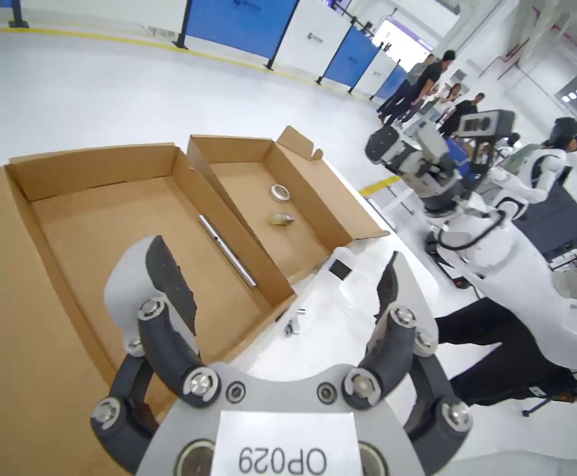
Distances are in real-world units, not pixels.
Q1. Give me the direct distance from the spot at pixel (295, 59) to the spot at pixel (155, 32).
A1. around 2061 mm

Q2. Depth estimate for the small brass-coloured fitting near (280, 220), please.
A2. around 446 mm

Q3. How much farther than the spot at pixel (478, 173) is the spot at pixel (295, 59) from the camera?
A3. around 3010 mm

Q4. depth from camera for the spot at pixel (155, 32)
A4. around 2175 mm

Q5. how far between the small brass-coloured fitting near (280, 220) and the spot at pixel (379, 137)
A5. around 231 mm

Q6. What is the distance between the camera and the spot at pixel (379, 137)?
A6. around 356 mm

